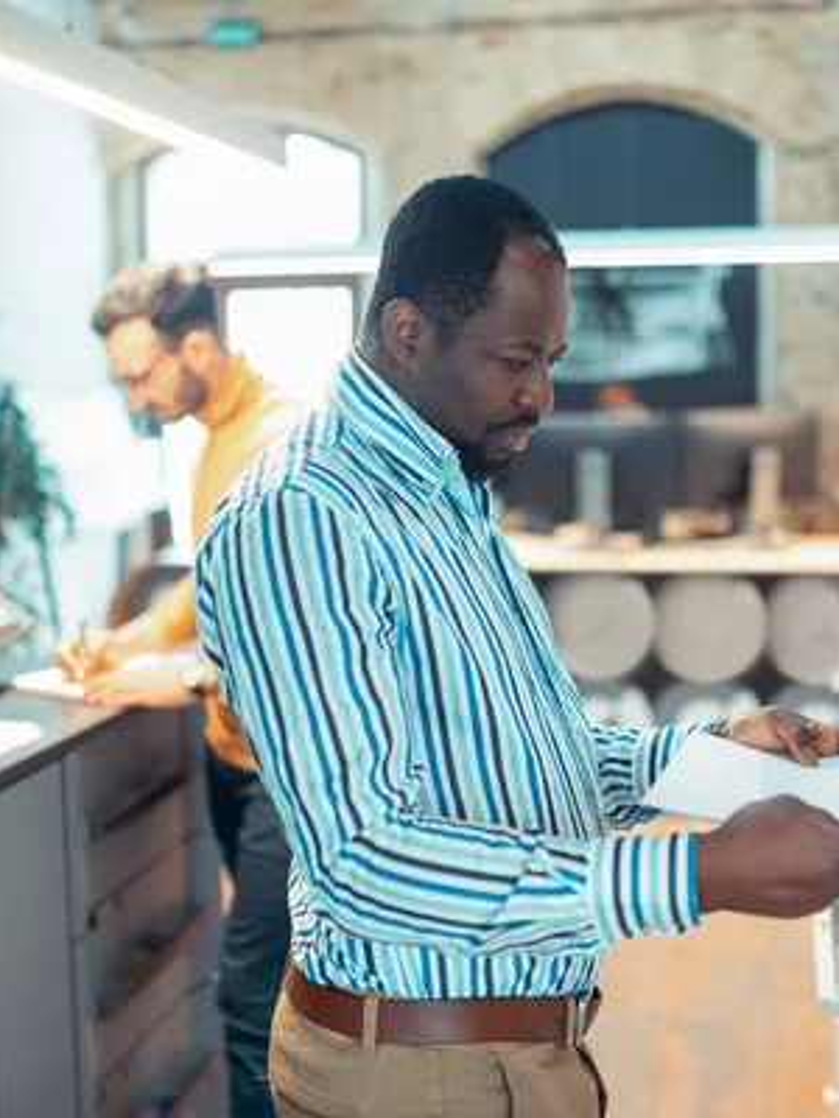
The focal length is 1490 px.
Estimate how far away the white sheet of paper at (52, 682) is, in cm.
261.6
